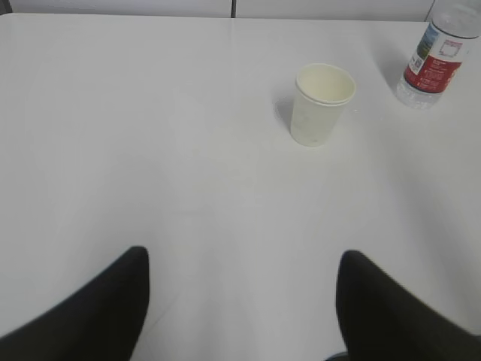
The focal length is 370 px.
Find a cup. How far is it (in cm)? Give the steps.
Position in the image: (326, 86)
Edges: (293, 138), (336, 67)
Apparent size = √((336 − 293)² + (138 − 67)²) = 83 px
Physical size ≈ 10.1 cm
Distance = focal length × physical size ÷ apparent size = 370 × 10.1 ÷ 83 = 45.0 cm
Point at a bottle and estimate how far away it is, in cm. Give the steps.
Position in the image: (453, 30)
Edges: (420, 41), (461, 61)
Apparent size = √((461 − 420)² + (61 − 41)²) = 46 px
Physical size ≈ 5.7 cm
Distance = focal length × physical size ÷ apparent size = 370 × 5.7 ÷ 46 = 45.8 cm
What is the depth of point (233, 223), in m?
0.404
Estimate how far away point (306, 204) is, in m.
0.425
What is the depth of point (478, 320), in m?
0.347
